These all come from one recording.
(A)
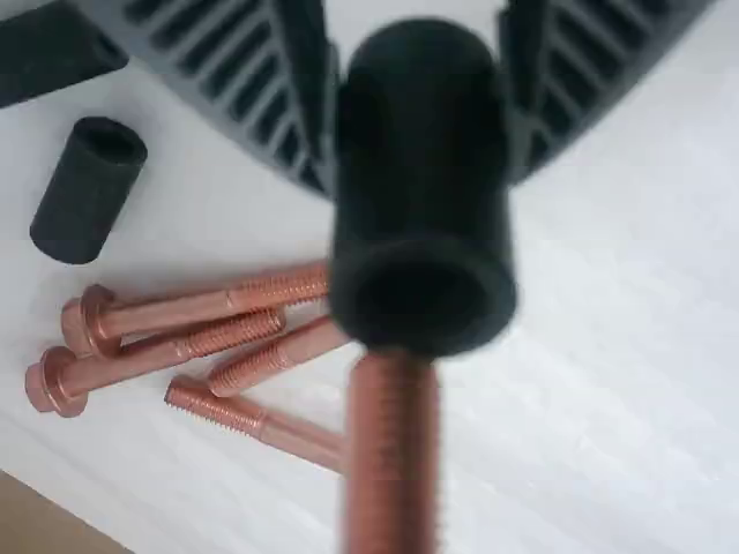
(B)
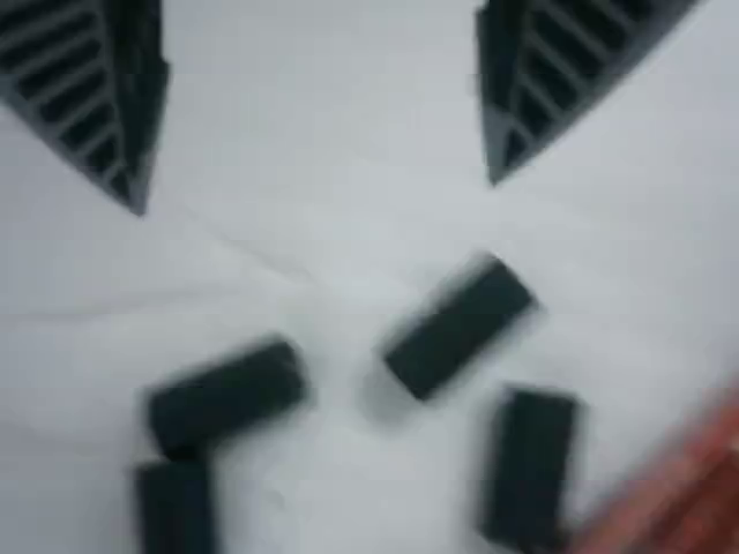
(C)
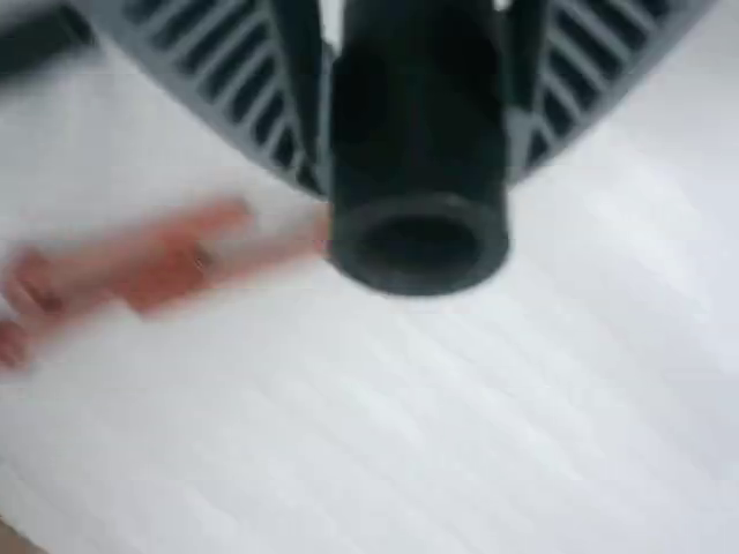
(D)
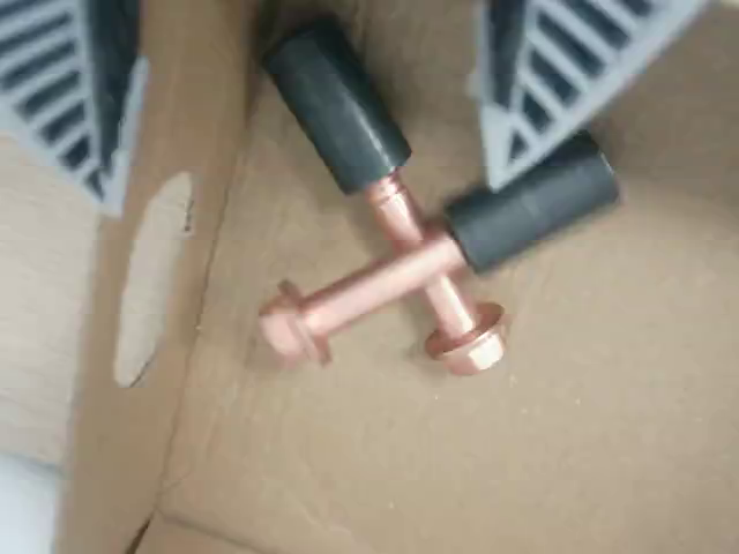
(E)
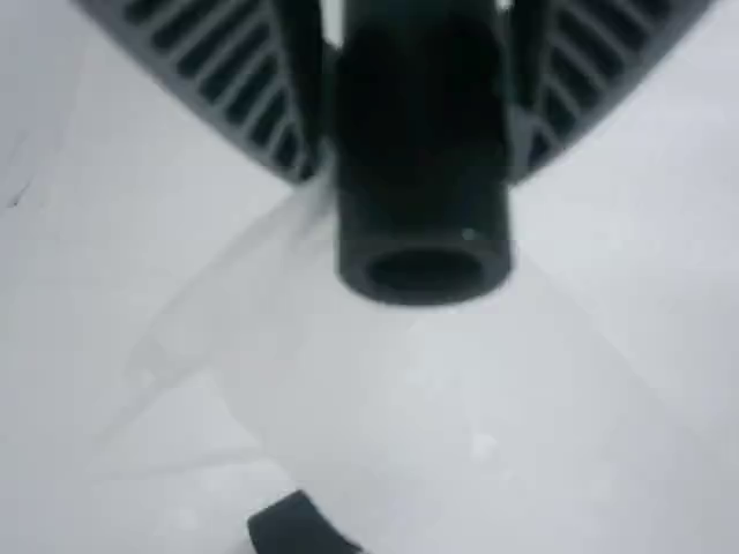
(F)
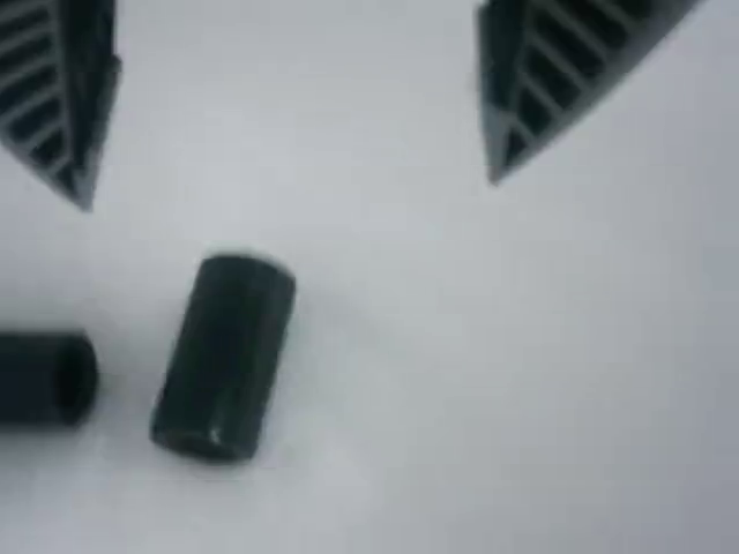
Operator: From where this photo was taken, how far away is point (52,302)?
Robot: 21.1 centimeters
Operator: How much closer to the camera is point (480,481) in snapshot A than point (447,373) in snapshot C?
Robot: 6.6 centimeters
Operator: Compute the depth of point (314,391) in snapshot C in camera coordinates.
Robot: 29.9 centimeters
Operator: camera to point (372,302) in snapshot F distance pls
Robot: 21.1 centimeters
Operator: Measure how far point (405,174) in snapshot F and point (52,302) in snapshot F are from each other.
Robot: 14.9 centimeters
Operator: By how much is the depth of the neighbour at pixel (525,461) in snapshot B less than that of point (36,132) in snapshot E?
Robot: 5.3 centimeters
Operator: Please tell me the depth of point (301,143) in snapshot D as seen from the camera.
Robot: 15.5 centimeters
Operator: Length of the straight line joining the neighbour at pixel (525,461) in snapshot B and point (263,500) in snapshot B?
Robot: 13.4 centimeters
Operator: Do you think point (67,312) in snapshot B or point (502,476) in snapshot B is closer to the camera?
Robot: point (502,476) in snapshot B
